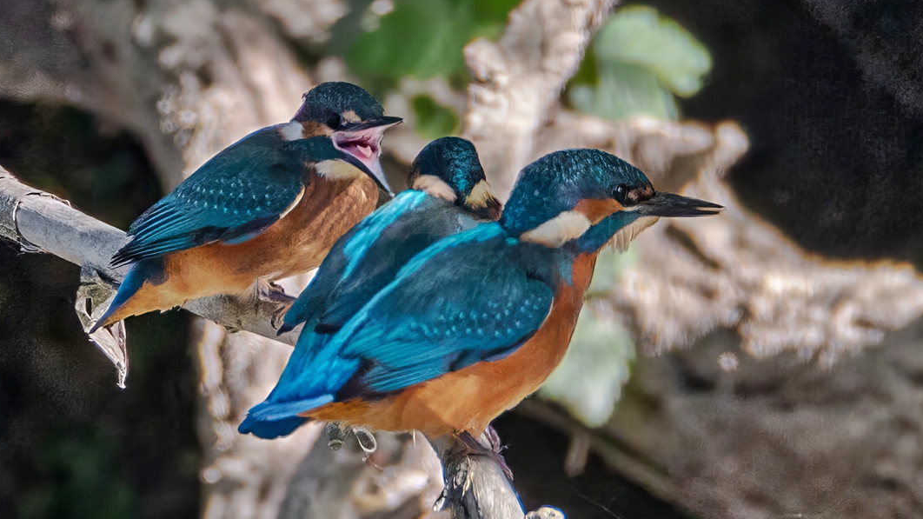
* **the kingfisher at (474, 308) span across (millimeters):** 49
* **measured depth of the kingfisher at (474, 308) (millimeters):** 392
